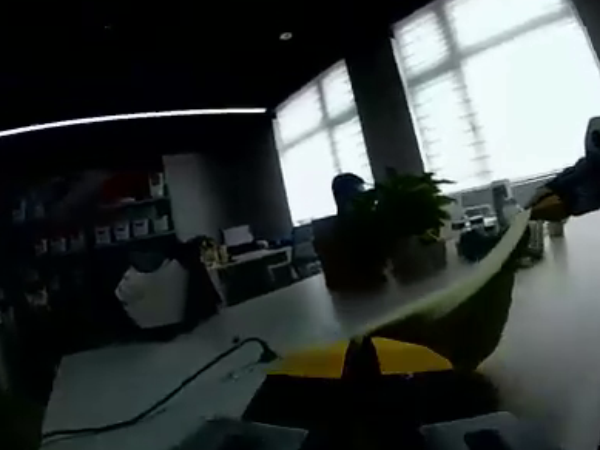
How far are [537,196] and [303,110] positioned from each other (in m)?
4.095

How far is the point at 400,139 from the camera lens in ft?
9.425

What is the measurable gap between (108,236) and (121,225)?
0.272m

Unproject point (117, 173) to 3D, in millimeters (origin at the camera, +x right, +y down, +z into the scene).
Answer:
(-3054, -751, 4693)

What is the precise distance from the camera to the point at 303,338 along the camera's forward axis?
0.721m

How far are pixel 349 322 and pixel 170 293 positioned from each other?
0.737 m

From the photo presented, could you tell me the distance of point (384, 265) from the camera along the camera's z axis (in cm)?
119.7

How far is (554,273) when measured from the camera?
0.578 meters

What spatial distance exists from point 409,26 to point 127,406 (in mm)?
3288

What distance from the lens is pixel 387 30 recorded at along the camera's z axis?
2682 mm

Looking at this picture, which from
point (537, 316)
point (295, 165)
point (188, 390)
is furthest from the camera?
point (295, 165)

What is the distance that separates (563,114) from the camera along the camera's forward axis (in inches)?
63.64

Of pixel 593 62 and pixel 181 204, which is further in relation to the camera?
pixel 181 204

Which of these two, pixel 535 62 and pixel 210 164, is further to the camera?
pixel 210 164

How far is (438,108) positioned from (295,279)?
2.161 meters

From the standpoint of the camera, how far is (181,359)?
72.2 cm

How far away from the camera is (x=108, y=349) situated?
0.873 m

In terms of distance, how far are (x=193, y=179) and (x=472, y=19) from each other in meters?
4.784

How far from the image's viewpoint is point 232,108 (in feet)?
13.378

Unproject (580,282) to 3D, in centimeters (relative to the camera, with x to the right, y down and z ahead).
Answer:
(56.1, 13.8, 46.9)

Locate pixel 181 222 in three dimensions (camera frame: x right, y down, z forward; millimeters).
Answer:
(-1954, -6, 5045)

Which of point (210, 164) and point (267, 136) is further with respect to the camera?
point (210, 164)

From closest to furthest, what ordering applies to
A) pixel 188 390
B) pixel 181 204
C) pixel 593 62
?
pixel 188 390 < pixel 593 62 < pixel 181 204
